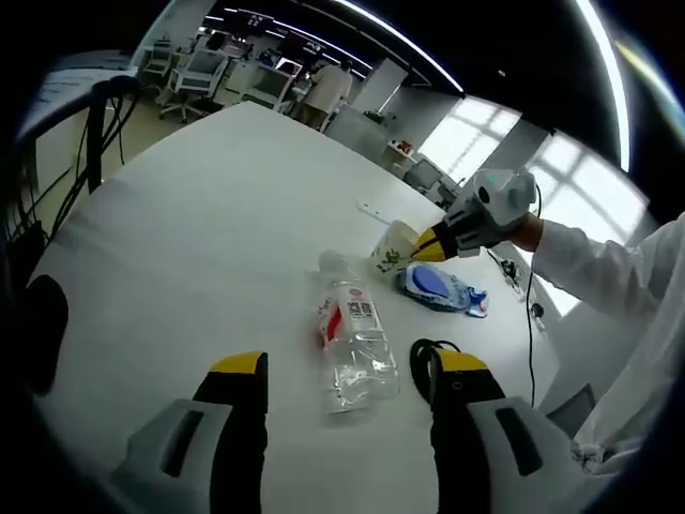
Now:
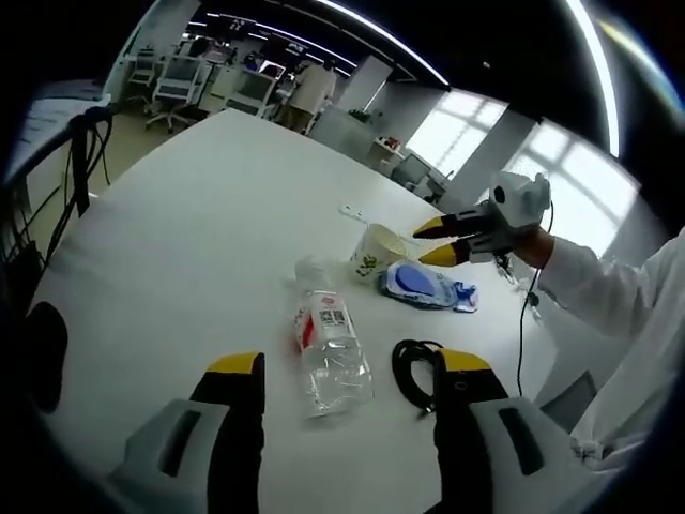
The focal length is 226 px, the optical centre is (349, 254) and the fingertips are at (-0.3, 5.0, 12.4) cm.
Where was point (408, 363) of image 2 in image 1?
[425, 363]
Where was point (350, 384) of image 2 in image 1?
[375, 379]
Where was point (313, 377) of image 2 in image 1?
[336, 371]
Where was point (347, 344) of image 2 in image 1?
[374, 337]
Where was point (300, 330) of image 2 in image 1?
[325, 321]
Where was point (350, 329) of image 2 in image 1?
[377, 322]
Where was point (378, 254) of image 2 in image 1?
[402, 249]
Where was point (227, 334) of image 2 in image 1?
[245, 324]
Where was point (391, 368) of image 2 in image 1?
[409, 366]
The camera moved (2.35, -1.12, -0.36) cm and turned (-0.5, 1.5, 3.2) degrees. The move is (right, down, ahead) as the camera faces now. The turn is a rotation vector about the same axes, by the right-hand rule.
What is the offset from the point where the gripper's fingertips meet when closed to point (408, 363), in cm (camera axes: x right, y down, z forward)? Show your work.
In image 1: (425, 363)
Lens distortion: too large to triangulate
Estimated depth ≈ 27.5 cm
Right of the camera ≈ 8.0 cm
Down from the camera ≈ 14.9 cm
From the fingertips = (right, down, depth) - fingertips = (8.0, 14.9, 27.5) - (-0.3, 5.0, 12.4) = (8.3, 9.9, 15.1) cm
Between the fingers? no
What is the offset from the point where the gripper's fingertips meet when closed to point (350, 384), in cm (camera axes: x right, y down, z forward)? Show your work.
In image 1: (375, 379)
Lens distortion: too large to triangulate
Estimated depth ≈ 18.4 cm
Right of the camera ≈ 0.1 cm
Down from the camera ≈ 12.0 cm
From the fingertips = (right, down, depth) - fingertips = (0.1, 12.0, 18.4) - (-0.3, 5.0, 12.4) = (0.4, 7.0, 6.0) cm
Between the fingers? no
